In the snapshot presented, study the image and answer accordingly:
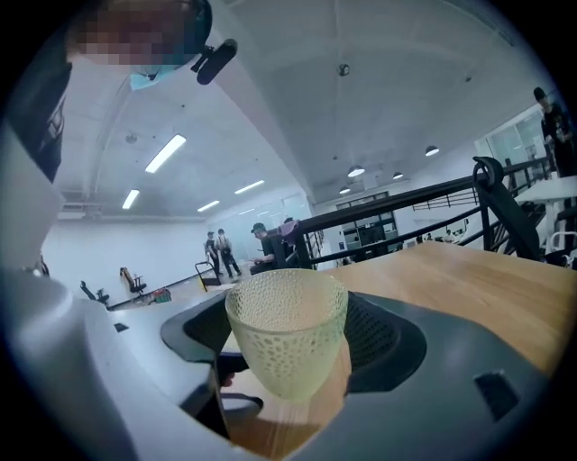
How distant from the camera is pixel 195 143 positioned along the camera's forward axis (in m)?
2.621

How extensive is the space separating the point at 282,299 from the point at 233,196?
21.107 feet

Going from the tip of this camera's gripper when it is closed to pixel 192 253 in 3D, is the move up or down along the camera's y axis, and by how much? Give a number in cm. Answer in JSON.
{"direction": "down", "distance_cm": 116.9}

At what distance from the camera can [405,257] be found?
1.513ft

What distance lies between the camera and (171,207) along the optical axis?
489.7cm

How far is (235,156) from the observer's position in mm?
3626

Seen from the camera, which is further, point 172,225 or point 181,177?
point 172,225

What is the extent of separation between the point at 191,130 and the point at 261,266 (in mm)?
3247

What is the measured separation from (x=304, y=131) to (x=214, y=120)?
2.154 metres

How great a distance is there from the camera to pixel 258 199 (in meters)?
5.738

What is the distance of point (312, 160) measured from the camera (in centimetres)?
440.0

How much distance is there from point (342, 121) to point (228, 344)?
13.738 ft

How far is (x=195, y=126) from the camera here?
2.174 m

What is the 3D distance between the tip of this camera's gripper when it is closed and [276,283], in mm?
9

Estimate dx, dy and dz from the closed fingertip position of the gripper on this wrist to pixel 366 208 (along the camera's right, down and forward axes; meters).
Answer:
(0.424, -0.159, 0.574)

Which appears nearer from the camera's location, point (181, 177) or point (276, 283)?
point (276, 283)

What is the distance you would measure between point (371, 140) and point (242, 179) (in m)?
4.820

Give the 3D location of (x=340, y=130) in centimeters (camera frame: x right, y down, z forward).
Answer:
(137.1, -266.3, 311.3)

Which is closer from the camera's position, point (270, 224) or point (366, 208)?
point (366, 208)

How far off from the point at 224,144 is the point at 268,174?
2.124 meters

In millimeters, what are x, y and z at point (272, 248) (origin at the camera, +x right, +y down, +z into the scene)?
(-251, 310, 1960)

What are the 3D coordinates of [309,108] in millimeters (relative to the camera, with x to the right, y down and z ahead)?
(423, -2563, 2349)

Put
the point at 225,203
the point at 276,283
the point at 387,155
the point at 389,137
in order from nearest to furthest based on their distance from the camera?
1. the point at 276,283
2. the point at 389,137
3. the point at 387,155
4. the point at 225,203

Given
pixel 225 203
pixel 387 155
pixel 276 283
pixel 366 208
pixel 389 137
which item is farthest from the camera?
pixel 225 203

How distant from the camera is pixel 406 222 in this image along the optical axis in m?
5.010

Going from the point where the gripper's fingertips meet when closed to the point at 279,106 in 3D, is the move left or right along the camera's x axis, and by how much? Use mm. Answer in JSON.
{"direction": "left", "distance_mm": 194}

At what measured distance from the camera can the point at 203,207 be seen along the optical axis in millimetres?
5725
